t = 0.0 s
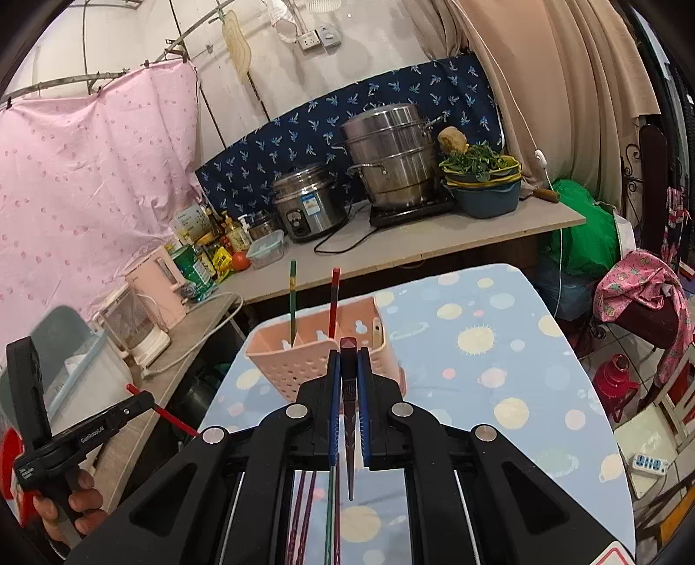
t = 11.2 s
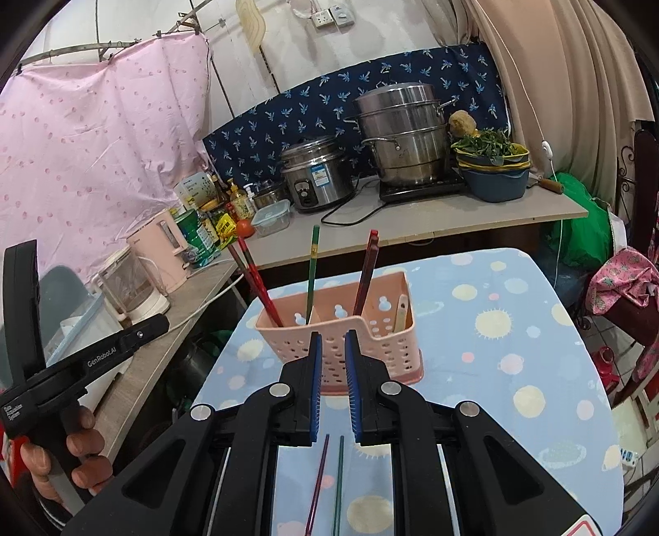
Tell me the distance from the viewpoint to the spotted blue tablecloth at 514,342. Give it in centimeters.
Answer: 29.4 cm
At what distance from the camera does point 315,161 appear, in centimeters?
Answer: 82.6 cm
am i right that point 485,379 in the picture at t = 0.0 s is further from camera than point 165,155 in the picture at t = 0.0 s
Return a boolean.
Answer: False
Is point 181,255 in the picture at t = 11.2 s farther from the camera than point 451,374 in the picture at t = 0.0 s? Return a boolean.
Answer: True
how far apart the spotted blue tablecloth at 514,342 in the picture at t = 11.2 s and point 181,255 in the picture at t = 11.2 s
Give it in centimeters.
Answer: 94.1 cm
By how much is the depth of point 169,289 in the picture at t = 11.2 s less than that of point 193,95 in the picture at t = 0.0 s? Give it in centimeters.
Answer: 22.7 cm
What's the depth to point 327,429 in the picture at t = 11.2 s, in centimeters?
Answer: 30.1 cm
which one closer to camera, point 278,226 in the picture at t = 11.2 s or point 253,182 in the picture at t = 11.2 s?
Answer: Point 278,226 in the picture at t = 11.2 s
